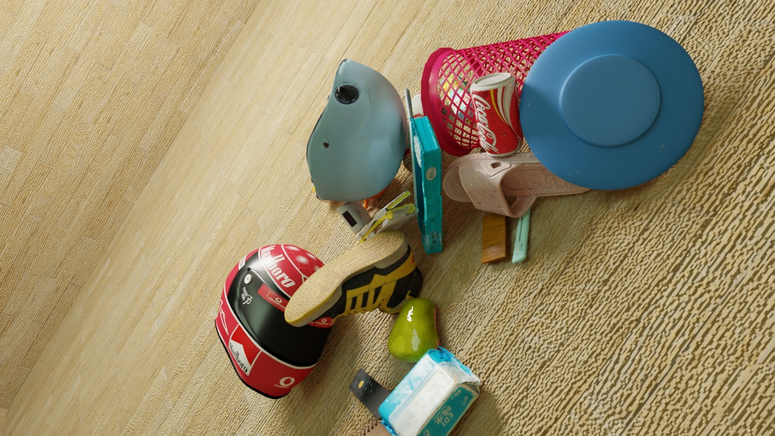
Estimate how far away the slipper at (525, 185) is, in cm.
81.1
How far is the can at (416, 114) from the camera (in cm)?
107.9
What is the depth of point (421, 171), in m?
0.91
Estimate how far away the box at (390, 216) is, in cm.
98.1
